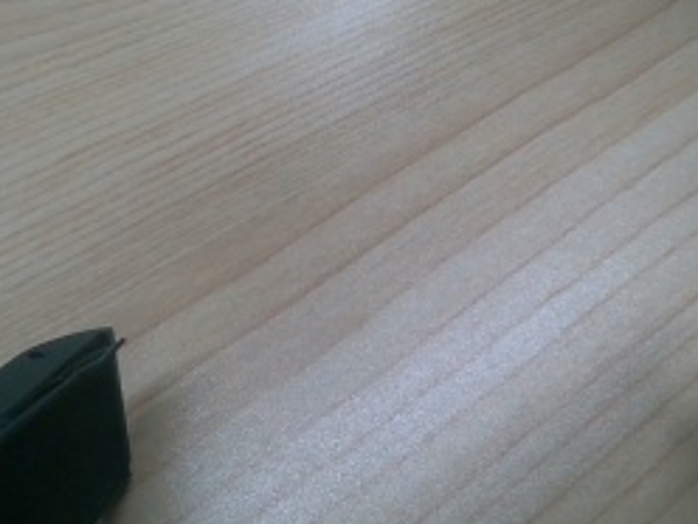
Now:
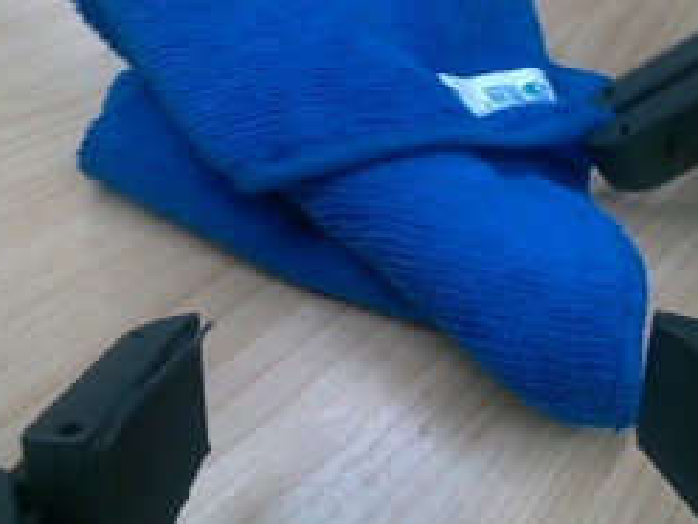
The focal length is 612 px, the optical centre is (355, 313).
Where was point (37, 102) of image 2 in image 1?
out of view
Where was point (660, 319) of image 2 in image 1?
on the gripper
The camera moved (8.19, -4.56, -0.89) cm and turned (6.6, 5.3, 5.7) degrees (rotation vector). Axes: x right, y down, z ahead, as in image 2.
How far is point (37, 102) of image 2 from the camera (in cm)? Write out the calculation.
Match in image 1: out of view, so can't triangulate
Depth ≈ 19.5 cm
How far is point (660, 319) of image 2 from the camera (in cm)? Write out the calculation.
Match in image 1: it moves with the camera, so can't triangulate
Depth ≈ 9.1 cm
